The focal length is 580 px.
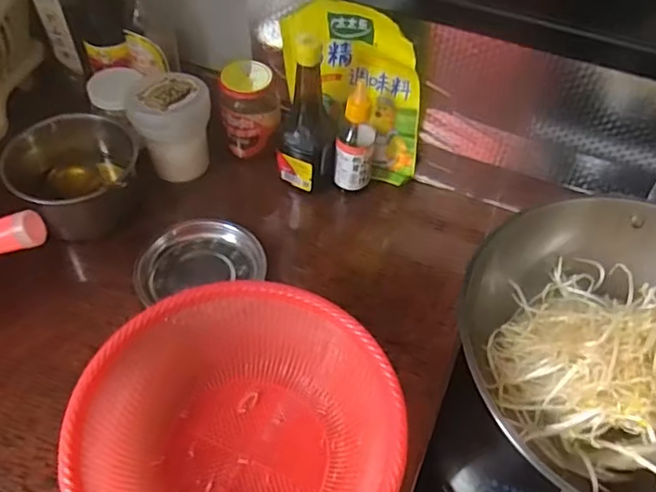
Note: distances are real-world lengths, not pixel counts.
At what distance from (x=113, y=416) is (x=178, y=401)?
0.248 ft

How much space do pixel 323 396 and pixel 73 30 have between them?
60.1 cm

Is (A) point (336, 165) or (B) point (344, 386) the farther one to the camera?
(A) point (336, 165)

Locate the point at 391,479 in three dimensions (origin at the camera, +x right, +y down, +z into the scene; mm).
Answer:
(52, 193, 469)

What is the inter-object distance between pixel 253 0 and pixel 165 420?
0.520m

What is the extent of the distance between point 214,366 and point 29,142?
1.188ft

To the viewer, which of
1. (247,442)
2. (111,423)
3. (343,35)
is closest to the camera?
(111,423)

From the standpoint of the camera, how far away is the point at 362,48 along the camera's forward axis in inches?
28.46

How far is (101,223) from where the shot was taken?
2.635ft

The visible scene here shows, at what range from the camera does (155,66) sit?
2.624 ft

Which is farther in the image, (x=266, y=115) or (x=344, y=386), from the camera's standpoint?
(x=266, y=115)

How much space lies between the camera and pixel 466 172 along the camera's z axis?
82.6 centimetres

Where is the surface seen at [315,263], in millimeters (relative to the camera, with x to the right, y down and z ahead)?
(-15, 23, 738)

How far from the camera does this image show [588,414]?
485mm

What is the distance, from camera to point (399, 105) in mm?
747

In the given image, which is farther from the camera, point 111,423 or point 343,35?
point 343,35

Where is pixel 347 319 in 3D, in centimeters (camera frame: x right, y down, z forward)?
(1.9, 7.2, 57.0)

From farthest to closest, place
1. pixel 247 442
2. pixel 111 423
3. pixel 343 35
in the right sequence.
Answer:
pixel 343 35
pixel 247 442
pixel 111 423

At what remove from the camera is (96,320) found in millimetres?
662

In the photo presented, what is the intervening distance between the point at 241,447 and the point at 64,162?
0.439 m

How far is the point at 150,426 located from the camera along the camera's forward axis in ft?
1.854

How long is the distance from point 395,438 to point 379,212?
400 millimetres

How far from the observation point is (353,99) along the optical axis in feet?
2.326
